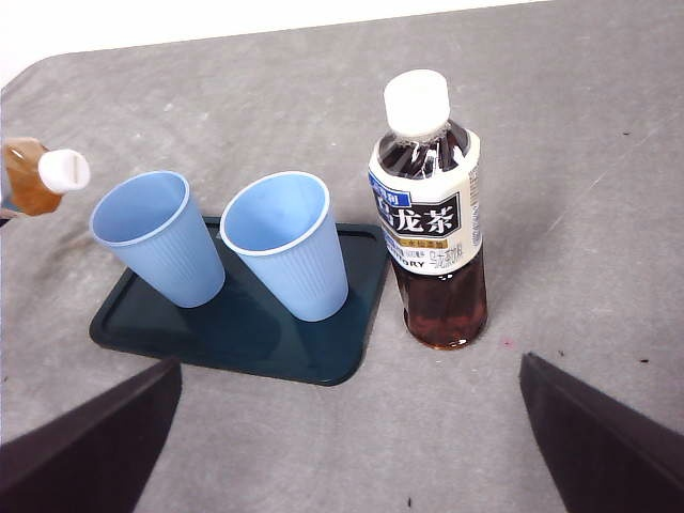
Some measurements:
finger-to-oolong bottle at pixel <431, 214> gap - 146 millimetres.
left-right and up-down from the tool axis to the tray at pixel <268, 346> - Left 68 millimetres / down 144 millimetres.
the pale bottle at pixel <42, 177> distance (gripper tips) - 367 millimetres.
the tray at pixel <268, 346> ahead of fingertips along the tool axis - 242 millimetres.
